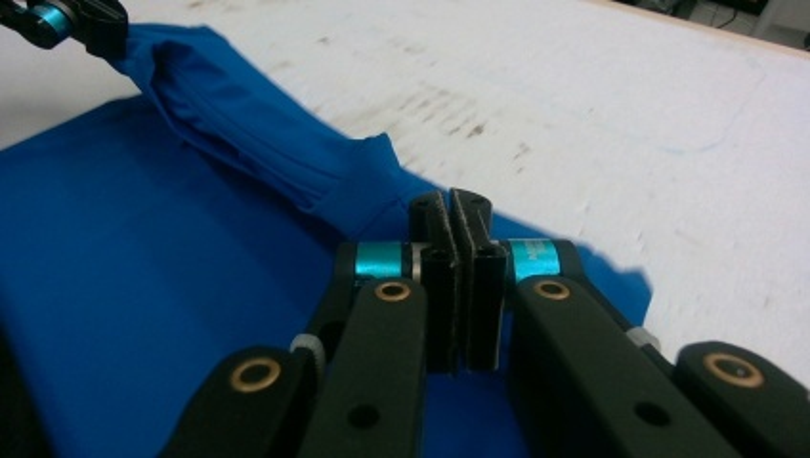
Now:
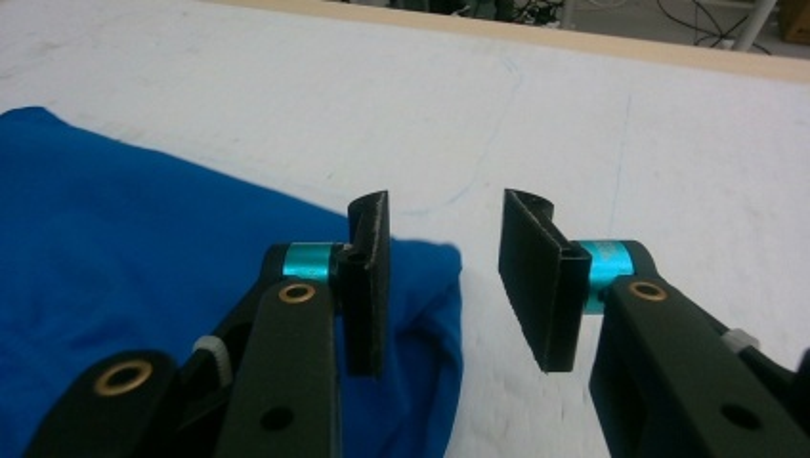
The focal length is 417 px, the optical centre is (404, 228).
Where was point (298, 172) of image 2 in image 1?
[563, 102]
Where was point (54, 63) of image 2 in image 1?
out of view
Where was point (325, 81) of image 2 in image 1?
[575, 42]
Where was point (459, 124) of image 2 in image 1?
[704, 98]
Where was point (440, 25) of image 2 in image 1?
[677, 20]
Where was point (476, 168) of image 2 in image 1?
[724, 132]
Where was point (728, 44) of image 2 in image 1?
out of view
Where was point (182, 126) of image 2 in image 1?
[457, 51]
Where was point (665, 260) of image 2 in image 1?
out of view
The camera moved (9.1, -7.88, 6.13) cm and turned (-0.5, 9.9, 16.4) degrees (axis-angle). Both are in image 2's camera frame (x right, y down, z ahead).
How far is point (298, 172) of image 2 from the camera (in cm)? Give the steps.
Same point in image 1: (563, 102)
Lens distortion: small
Corrected for the turn = (563, 102) rotated by (0.5, -9.9, -16.4) degrees = (446, 75)
Parallax in x = 446 - 298 = 148 px
Pixels from centre = 446 - 404 = 42 px
Depth = (focal length · move right - pixels from centre · move ahead) / parallax = (417 · 9.1 - 42 · 6.13) / 148 = (3794.7 - 257.46) / 148 = 3537.24 / 148 = 23.9 cm
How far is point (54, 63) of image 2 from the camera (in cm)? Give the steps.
Same point in image 1: out of view, so can't triangulate
Depth by eye ≈ 35.8 cm
